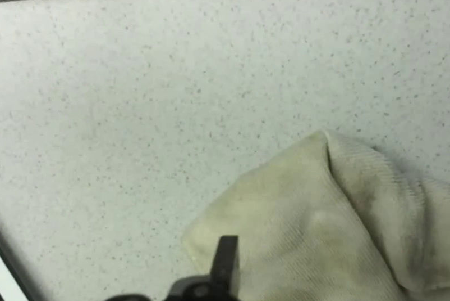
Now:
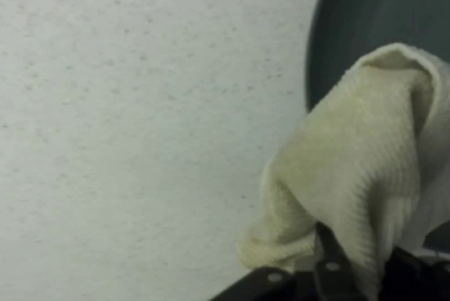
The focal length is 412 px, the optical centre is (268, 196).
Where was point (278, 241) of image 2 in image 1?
moved
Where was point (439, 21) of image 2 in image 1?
out of view
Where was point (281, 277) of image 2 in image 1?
on the gripper
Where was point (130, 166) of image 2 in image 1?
out of view
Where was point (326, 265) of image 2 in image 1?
on the gripper
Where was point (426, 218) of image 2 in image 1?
moved
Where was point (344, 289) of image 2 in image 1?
on the gripper
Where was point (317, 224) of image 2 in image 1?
moved
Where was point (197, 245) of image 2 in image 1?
out of view
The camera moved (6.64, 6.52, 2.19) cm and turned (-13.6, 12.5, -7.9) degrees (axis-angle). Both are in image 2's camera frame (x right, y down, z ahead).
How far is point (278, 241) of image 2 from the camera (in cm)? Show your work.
Same point in image 1: it moved, so can't triangulate
Estimated depth ~ 18.7 cm
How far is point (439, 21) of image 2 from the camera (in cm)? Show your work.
Same point in image 1: out of view, so can't triangulate
Estimated depth ~ 25.1 cm
